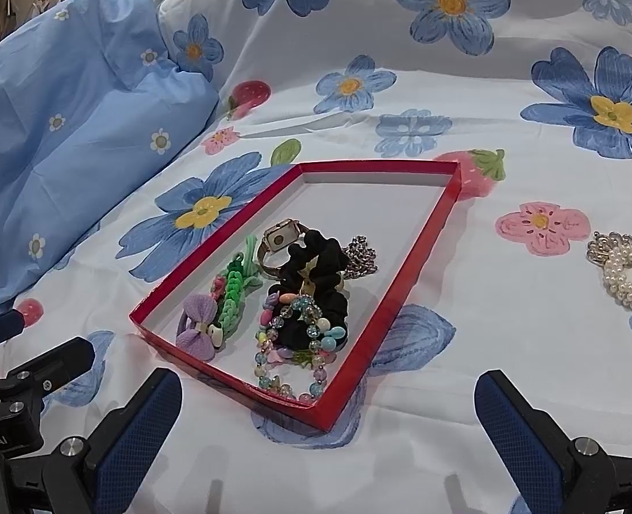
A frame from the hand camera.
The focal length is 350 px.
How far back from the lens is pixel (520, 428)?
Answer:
It's about 7.1 cm away.
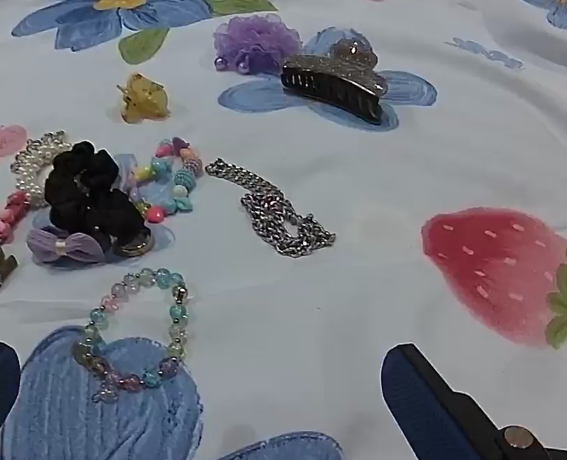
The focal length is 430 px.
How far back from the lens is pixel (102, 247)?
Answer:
It's about 22.7 cm away.
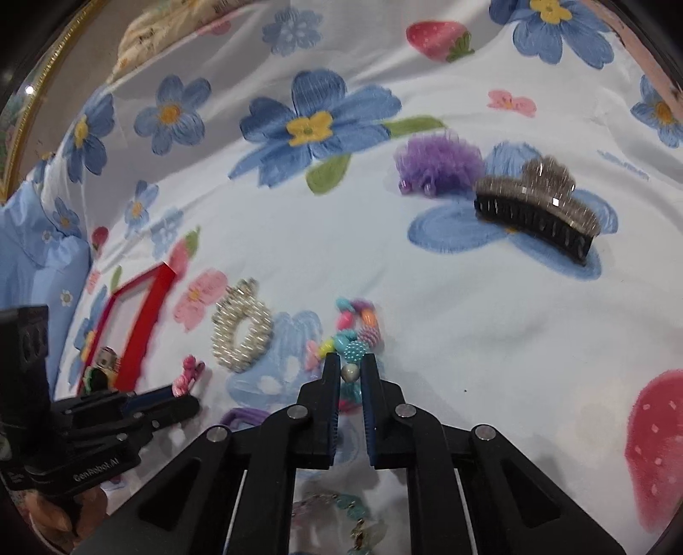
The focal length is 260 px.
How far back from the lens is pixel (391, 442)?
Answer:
It's about 6.6 cm away.
